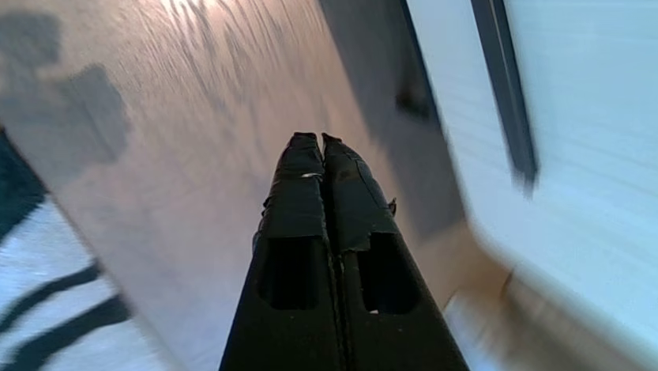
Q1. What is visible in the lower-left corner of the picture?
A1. It is a light-coloured, rug-like surface with dark stripes.

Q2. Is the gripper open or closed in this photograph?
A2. Closed

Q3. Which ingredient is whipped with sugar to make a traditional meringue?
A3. Egg whites

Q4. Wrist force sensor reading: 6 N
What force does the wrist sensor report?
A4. 6 N

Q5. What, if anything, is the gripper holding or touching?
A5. The gripper does not appear to be holding any object; its fingers are touching only each other.

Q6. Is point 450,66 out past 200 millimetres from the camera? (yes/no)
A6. yes

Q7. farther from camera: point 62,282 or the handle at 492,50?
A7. Point 62,282 lies farther out.

